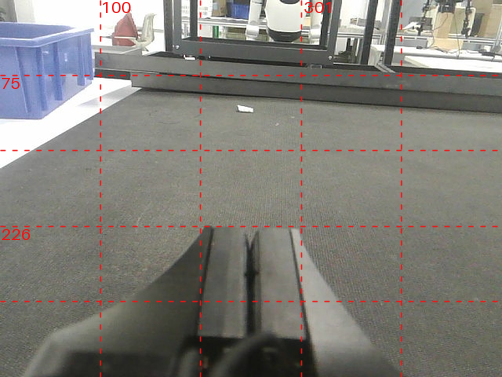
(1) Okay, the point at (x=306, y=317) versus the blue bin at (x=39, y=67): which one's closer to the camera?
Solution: point at (x=306, y=317)
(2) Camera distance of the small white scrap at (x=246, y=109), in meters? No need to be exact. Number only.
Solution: 0.84
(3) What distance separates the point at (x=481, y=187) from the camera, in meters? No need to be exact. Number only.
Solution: 0.53
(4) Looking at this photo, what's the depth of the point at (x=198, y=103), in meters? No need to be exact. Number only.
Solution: 0.88
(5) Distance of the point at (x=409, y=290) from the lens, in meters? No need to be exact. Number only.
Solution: 0.32
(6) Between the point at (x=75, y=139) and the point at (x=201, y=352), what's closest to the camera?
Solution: point at (x=201, y=352)
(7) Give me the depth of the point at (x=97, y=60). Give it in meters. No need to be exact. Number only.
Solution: 0.98
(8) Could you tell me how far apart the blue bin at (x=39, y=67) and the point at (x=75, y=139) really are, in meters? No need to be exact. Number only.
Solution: 0.23
